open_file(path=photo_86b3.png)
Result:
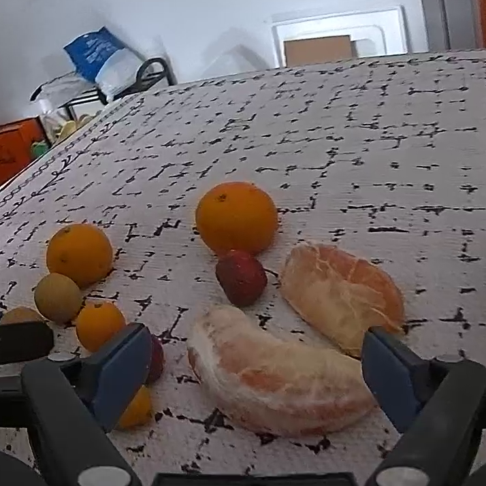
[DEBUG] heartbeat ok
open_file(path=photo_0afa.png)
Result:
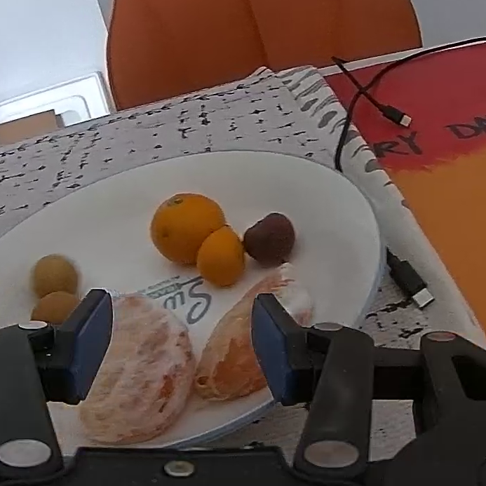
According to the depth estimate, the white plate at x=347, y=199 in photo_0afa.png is 0.23 meters from the camera.
